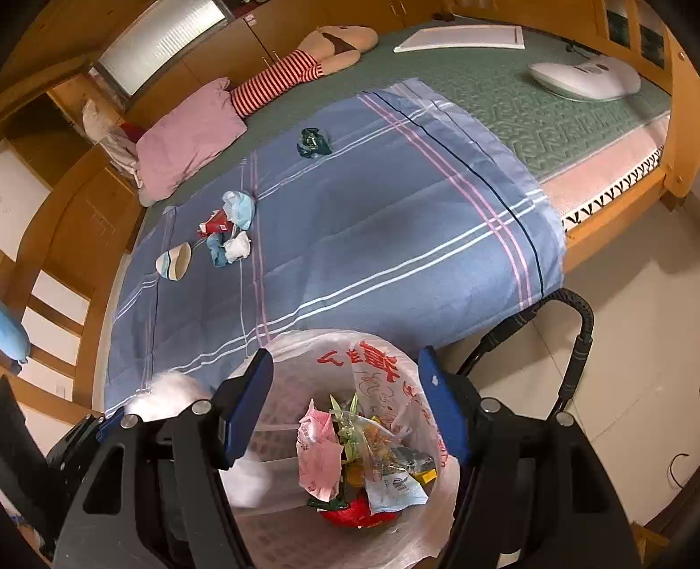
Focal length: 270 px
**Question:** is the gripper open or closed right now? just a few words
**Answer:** it's open

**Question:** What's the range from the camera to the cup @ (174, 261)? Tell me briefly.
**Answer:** Looks like 52.4cm.

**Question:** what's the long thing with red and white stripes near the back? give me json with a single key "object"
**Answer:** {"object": "plush toy"}

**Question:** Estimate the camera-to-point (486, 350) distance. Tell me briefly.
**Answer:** Its depth is about 44.6cm.

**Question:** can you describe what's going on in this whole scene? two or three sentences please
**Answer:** a two-jawed gripper is held over a bin lined with a whitish plastic bag that already has some wrappers and other trash in it. behind it is a wooden bed with a green quilted cover and a blue striped cloth, with a few crumpled bits of litter lying on the cloth. a pink pillow and a long plush toy with red and white stripes are further back on the bed.

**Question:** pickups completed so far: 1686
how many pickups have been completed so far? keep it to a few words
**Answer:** 1686 pickups

